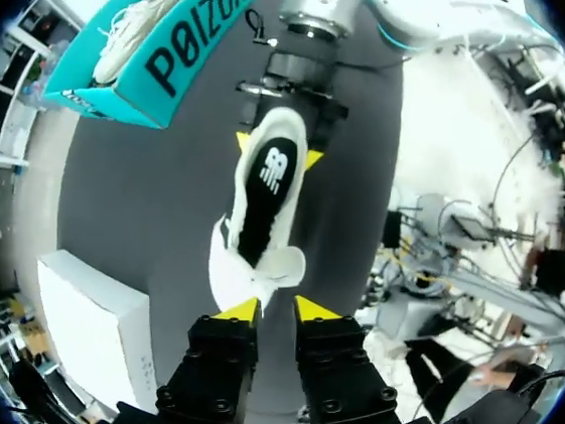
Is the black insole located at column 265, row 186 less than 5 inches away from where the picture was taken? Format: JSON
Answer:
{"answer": false}
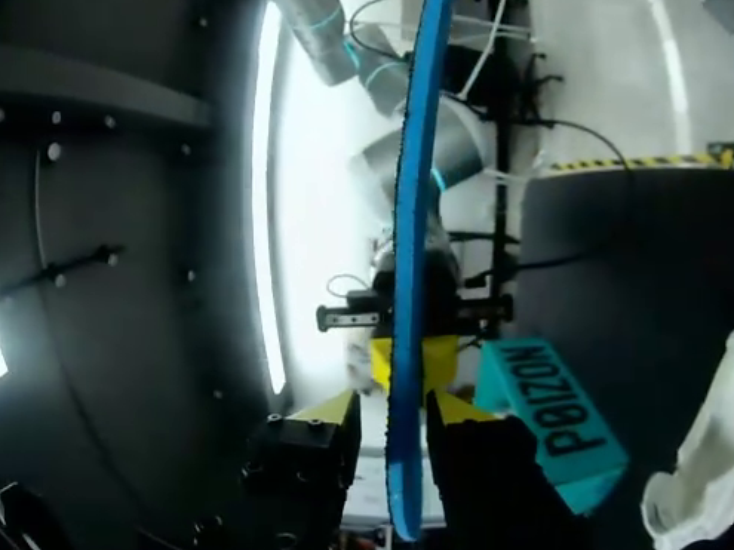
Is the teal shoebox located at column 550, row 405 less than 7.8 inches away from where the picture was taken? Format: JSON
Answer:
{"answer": false}
